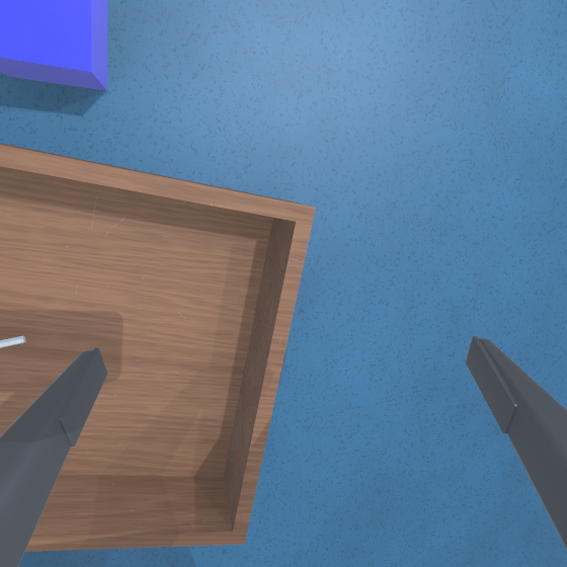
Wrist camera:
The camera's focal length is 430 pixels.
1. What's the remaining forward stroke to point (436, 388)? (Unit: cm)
9.3 centimetres.
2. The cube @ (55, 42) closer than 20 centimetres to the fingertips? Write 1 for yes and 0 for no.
1
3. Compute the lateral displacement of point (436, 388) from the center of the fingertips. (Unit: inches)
3.5 inches right.
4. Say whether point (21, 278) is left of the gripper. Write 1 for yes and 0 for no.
1
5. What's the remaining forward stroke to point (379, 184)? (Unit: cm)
12.0 centimetres.
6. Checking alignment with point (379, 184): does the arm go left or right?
Right.
